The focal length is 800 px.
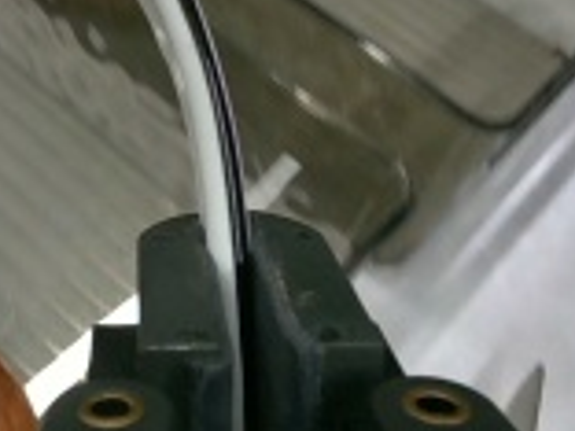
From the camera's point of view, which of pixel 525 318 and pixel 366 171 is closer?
pixel 366 171

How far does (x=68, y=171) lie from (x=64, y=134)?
1.6cm

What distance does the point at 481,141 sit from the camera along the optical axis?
218 millimetres

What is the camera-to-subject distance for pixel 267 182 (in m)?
0.236

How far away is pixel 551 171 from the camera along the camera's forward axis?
322 mm

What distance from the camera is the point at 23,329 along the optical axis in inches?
9.11

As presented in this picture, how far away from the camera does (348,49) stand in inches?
8.77

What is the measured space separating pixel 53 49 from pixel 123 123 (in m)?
0.035

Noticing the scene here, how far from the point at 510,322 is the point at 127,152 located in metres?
0.141

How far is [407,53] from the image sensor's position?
33.9 cm

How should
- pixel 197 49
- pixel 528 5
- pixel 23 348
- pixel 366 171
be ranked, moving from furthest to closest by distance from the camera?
pixel 528 5 → pixel 23 348 → pixel 366 171 → pixel 197 49

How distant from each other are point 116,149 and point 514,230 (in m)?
0.145

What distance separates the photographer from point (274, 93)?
0.212 meters

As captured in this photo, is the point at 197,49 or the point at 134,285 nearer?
the point at 197,49

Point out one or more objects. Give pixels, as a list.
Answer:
- white plastic spoon (189,116)

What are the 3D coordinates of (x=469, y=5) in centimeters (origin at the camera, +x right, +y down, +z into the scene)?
(7.7, -9.1, 36.3)

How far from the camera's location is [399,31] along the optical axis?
34.5 centimetres

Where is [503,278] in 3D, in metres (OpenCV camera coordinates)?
(0.072, 0.022, 0.290)
